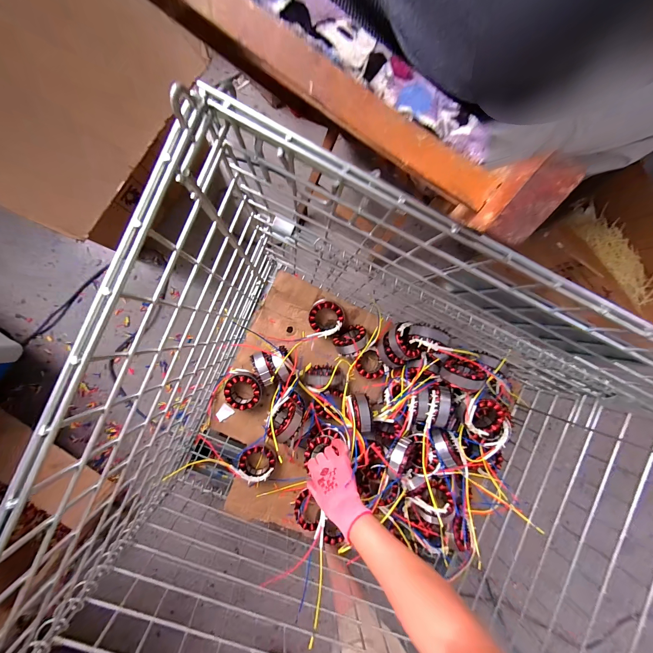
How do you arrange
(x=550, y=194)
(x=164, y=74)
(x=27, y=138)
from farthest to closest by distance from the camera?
1. (x=164, y=74)
2. (x=27, y=138)
3. (x=550, y=194)

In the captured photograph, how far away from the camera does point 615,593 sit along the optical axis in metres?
0.439

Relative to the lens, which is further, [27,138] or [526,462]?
[526,462]

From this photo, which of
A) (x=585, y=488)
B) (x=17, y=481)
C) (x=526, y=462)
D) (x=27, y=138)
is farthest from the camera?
(x=526, y=462)

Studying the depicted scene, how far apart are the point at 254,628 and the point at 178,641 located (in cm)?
11.9

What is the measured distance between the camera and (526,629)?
0.517 meters

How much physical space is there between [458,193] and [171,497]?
76.6 centimetres

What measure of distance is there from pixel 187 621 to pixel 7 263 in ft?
3.195

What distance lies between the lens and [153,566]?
1.483ft

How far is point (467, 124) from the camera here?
272mm

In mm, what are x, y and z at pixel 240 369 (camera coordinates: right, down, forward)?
(-211, 107, 675)

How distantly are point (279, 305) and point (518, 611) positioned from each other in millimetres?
806

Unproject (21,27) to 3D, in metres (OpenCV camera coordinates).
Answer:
(-0.371, -0.364, 0.333)

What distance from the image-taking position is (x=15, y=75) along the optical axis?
34.7 cm

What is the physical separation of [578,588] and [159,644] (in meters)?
0.678

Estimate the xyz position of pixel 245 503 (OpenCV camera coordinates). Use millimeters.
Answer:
(-197, 431, 669)

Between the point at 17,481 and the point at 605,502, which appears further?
the point at 605,502

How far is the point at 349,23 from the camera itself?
270 mm

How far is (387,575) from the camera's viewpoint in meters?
0.360

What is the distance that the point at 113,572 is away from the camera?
0.413m

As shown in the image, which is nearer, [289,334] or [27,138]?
[27,138]

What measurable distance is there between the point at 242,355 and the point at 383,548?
0.480m

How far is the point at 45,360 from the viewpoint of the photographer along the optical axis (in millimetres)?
741
